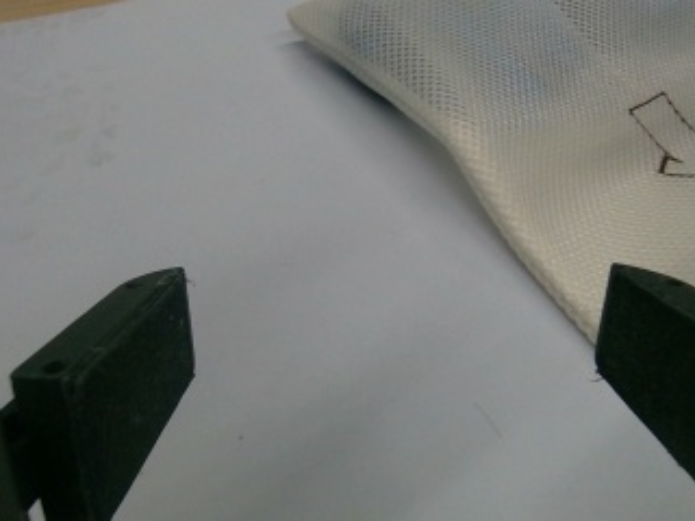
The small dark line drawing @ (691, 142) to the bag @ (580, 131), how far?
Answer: 0.066 m
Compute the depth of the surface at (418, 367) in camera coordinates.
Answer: 0.170 m
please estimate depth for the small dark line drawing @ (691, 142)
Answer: 0.250 m
